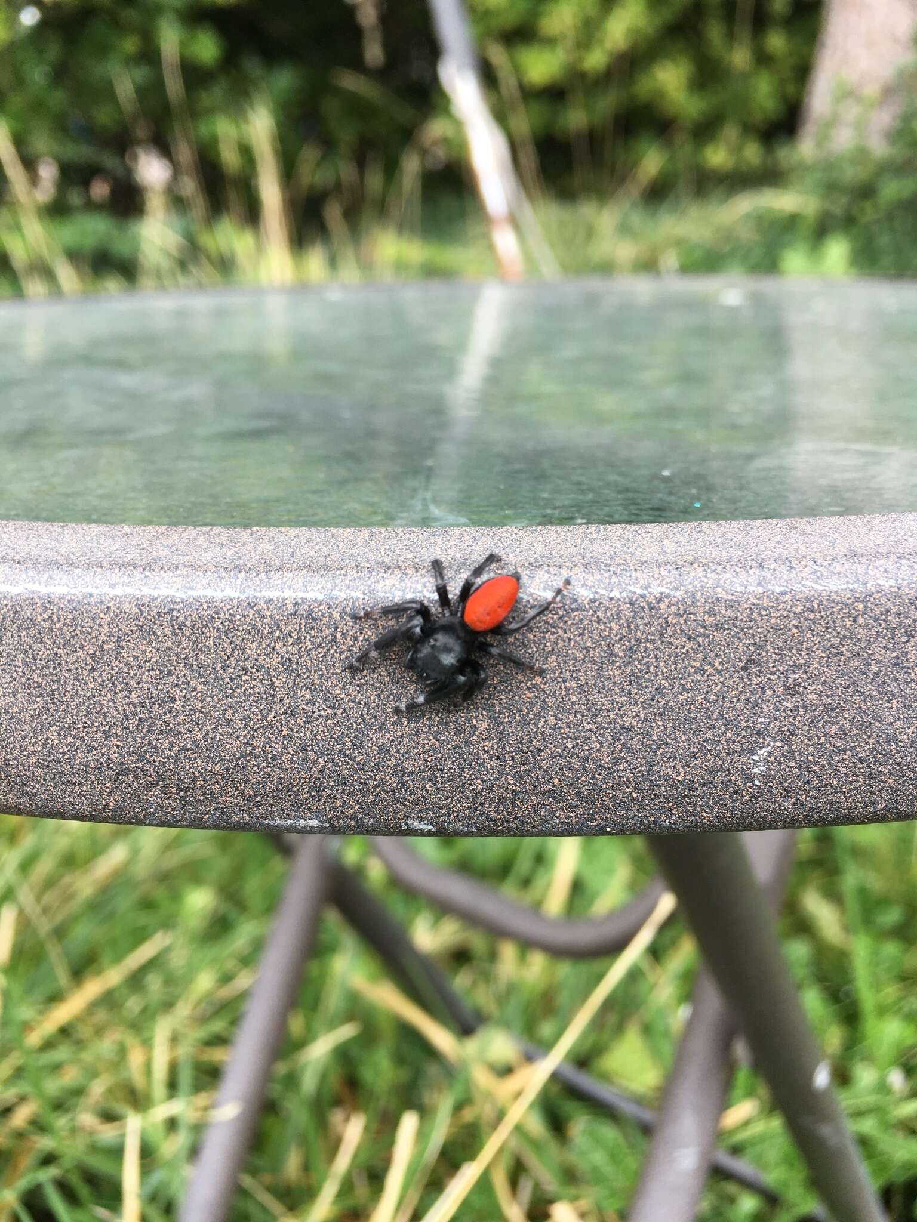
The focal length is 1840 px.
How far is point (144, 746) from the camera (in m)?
0.139
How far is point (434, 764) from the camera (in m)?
0.138
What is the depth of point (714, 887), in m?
0.179
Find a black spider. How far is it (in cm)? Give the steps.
Location: (455, 633)
Edge pixels: (352, 670), (568, 582)
Size in the image = √((568 − 352)² + (670 − 582)²) = 233 px
True size ≈ 1.7 cm
Distance = focal length × true size ÷ size in the image = 1840 × 1.7 ÷ 233 = 13.4 cm
